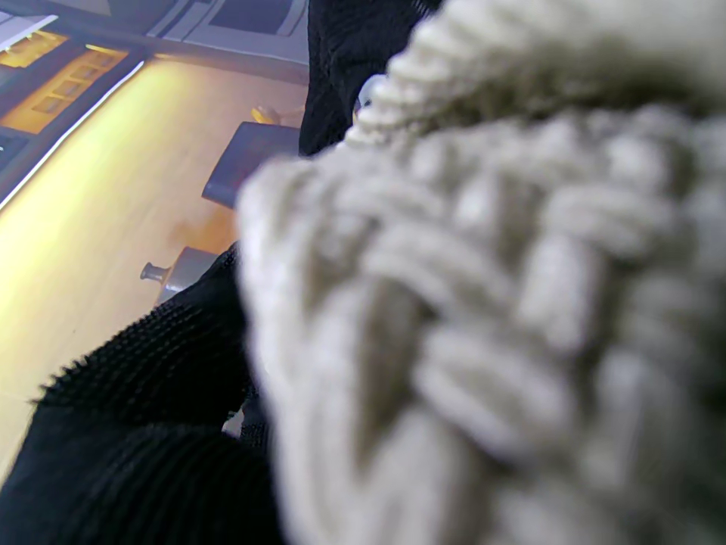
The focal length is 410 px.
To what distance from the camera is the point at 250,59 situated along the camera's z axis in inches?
28.47

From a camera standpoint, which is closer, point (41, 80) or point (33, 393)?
point (33, 393)

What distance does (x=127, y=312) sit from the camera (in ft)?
1.457

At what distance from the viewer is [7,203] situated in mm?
498

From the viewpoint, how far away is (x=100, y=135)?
58.2 cm

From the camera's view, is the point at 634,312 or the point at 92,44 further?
the point at 92,44

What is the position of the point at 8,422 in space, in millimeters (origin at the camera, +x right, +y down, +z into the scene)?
(-327, 138, 371)

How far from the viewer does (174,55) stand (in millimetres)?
706

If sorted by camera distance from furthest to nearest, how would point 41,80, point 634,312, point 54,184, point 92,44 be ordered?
point 92,44
point 41,80
point 54,184
point 634,312

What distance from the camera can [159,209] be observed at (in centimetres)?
52.5

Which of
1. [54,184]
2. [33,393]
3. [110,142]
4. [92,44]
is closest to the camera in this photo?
[33,393]

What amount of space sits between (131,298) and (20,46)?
53.1cm

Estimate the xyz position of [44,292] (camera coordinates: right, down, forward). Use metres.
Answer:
(-0.345, 0.022, 0.444)

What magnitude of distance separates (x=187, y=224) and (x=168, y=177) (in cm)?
8.8

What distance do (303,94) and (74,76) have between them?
0.353m

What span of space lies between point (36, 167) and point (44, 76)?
0.662 feet

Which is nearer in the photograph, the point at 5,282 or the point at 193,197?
the point at 5,282

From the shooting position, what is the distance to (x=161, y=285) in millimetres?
467

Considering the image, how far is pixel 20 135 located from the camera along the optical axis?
0.558 metres

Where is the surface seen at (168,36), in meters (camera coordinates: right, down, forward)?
(-0.341, -0.412, 0.734)

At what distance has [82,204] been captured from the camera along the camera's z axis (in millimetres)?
513

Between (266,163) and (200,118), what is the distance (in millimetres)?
136
